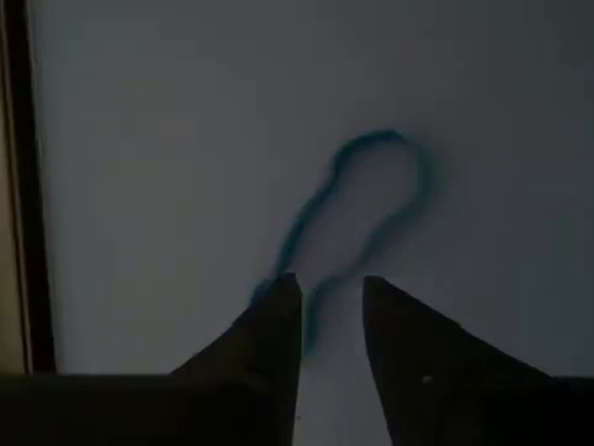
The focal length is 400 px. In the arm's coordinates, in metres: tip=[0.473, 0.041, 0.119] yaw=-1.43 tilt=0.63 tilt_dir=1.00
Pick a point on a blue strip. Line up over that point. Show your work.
Blue strip: at (368, 141)
Going straight down, the gripper lands at: (421, 272)
Gap right in the picture ~ -0.026 m
Gap up in the picture ~ 0.068 m
Picture right, in the arm's axes = (cos(yaw), sin(yaw)) = (cos(-1.43), sin(-1.43)) = (0.140, -0.990)
Picture up, in the arm's axes = (-sin(yaw), cos(yaw)) = (0.990, 0.140)
Move = gap right * picture right + gap up * picture up = -0.026 * (0.140, -0.990) + 0.068 * (0.990, 0.140) = (0.064, 0.035) m
New position = tip + move = (0.473, 0.041) + (0.064, 0.035) = (0.537, 0.076) m
Distance to move = sqrt(0.064**2 + 0.035**2) = 0.073 m
Lined up before the move (within 0.02 m)? 0.073 >= 0.02, so no
